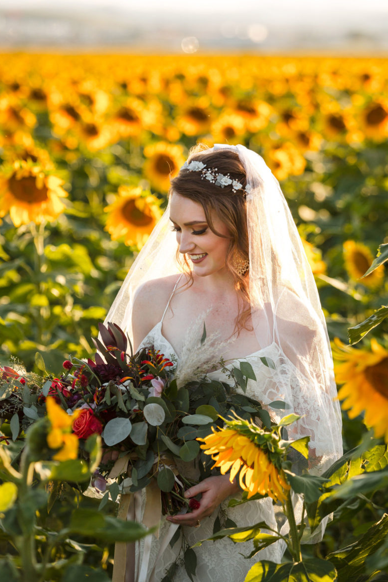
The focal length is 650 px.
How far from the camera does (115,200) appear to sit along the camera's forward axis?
393cm

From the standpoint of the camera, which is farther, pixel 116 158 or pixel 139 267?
pixel 116 158

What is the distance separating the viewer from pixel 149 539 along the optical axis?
1741 millimetres

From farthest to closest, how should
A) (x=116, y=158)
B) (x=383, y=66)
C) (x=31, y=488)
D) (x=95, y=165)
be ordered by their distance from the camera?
(x=383, y=66) → (x=116, y=158) → (x=95, y=165) → (x=31, y=488)

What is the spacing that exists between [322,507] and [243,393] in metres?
0.48

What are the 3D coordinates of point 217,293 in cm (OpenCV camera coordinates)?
(9, 1, 242)

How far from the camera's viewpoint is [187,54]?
3335 centimetres

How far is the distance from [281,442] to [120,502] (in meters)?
0.69

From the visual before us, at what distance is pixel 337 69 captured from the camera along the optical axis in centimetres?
1397

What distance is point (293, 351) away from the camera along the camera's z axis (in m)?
2.22

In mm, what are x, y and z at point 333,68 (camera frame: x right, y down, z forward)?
(2973, -4746, 13984)

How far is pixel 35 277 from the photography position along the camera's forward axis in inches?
137

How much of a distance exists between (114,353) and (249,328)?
24.0 inches

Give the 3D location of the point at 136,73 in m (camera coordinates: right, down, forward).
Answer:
(-1.08, -4.07, 12.30)

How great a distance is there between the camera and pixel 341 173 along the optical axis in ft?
23.9

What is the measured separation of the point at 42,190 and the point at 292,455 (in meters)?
2.33

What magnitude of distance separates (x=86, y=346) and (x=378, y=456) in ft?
6.17

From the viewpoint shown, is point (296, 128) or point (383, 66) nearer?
point (296, 128)

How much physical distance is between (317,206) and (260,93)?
570 cm

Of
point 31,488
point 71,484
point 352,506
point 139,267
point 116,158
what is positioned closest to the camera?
point 31,488

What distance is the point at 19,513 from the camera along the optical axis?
1143 mm

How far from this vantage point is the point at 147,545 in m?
1.76

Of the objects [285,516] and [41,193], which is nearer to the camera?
[285,516]
